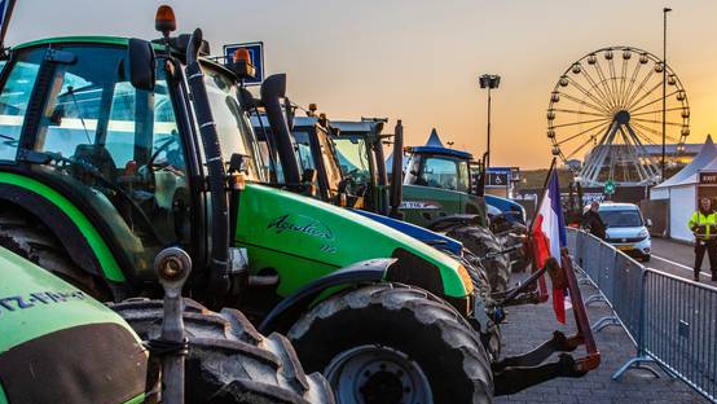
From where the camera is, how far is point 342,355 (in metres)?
3.87

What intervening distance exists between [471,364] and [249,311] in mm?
1576

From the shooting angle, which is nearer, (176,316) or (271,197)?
(176,316)

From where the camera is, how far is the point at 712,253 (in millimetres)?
15267

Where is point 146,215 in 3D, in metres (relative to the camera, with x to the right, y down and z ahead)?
(-1.31, 0.08, 4.33)

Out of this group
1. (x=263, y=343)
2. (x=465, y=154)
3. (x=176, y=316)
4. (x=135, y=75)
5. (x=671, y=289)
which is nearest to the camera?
(x=176, y=316)

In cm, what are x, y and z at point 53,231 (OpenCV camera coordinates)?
(-178, 17, 411)

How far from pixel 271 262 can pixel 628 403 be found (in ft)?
12.0

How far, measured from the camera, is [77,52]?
435 centimetres

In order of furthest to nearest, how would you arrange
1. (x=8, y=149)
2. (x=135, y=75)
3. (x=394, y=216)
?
(x=394, y=216)
(x=8, y=149)
(x=135, y=75)

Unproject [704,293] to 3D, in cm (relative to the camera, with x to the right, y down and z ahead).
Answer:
(304, 80, 600)

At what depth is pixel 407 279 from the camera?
4419mm

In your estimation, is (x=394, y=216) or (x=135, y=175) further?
(x=394, y=216)

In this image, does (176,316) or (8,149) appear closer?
(176,316)

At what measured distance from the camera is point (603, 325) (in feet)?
31.8

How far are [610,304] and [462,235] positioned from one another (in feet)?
8.73

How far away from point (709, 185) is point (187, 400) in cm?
3128

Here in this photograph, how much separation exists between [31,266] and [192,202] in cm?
243

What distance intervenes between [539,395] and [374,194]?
5856 mm

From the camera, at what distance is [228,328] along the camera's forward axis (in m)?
2.44

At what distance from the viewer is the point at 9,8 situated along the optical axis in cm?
434

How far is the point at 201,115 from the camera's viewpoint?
420cm

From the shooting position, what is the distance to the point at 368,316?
3795 mm
